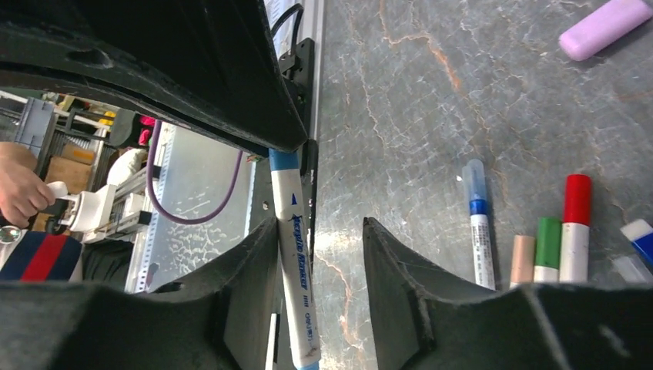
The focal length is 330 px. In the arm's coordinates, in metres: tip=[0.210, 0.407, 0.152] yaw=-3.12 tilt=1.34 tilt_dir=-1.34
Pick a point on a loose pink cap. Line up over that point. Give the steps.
Loose pink cap: pixel (604, 27)
Going straight down, the gripper lands at: (321, 223)
Offset right in the picture ≈ 0.125 m
Offset up in the picture ≈ 0.124 m
Picture right, in the arm's axes = (cos(yaw), sin(yaw)) = (cos(-3.12), sin(-3.12)) = (-1.000, -0.022)
Picture up, in the arm's axes = (-sin(yaw), cos(yaw)) = (0.022, -1.000)
Move = offset right * picture right + offset up * picture up = 0.125 * (-1.000, -0.022) + 0.124 * (0.022, -1.000) = (-0.122, -0.127) m
New position = tip + move = (0.210, 0.407) + (-0.122, -0.127) = (0.088, 0.280) m
Length of the move = sqrt((-0.122)^2 + (-0.127)^2) = 0.176 m
Lined up before moving (within 0.02 m)? 0.176 >= 0.02, so no
